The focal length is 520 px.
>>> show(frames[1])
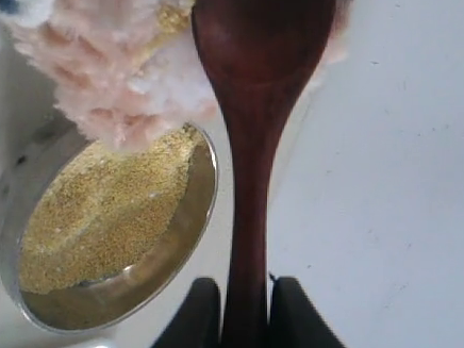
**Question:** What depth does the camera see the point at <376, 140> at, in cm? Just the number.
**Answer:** 48.2

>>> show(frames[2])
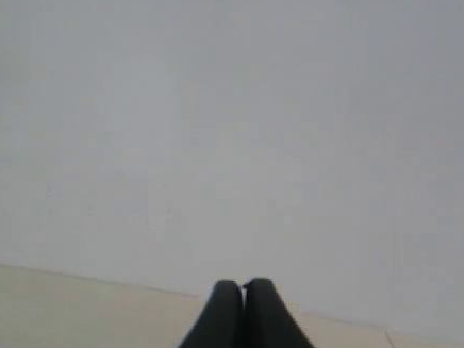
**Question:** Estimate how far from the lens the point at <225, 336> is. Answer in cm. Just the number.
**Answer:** 9.0

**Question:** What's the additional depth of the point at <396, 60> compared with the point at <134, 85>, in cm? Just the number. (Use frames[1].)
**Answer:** 31.0

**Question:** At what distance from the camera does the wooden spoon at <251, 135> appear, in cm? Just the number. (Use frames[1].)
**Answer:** 12.0

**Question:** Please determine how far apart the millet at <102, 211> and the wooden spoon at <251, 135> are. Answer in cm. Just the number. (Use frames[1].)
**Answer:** 21.0

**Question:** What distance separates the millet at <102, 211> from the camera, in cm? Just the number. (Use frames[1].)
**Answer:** 31.2

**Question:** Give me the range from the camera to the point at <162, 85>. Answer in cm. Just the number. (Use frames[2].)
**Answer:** 63.2

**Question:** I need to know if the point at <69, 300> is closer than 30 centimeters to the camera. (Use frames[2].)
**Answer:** no

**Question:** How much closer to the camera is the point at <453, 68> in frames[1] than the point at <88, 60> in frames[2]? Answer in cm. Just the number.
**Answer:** 18.2

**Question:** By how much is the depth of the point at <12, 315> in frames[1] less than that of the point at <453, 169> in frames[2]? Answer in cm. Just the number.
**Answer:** 33.2

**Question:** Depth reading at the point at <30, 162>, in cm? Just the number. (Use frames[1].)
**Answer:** 25.6

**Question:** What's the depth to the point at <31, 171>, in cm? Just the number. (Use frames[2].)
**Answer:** 67.6

